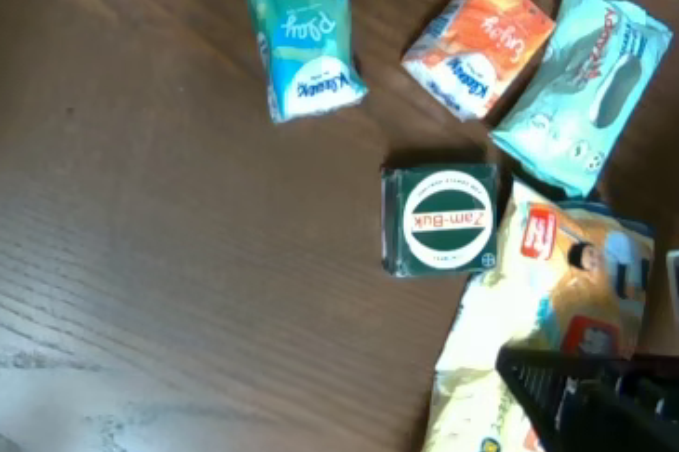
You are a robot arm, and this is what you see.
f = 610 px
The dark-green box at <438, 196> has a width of 6.5 cm.
